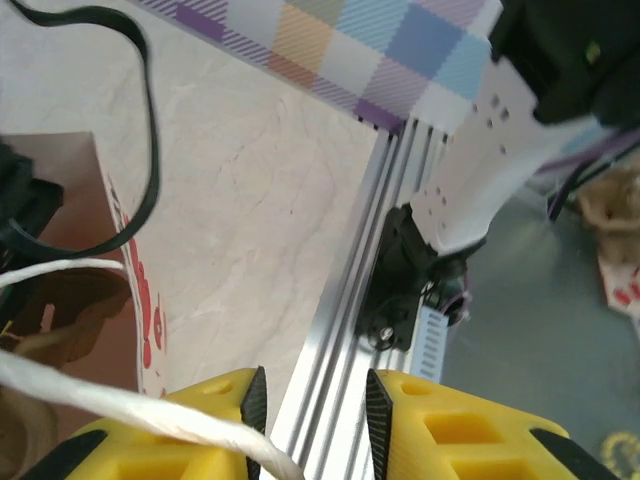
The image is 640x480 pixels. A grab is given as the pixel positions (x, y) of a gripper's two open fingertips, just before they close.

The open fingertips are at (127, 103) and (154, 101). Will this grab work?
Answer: No

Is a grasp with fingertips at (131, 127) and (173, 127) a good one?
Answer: Yes

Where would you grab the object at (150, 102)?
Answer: [[140, 125], [164, 125]]

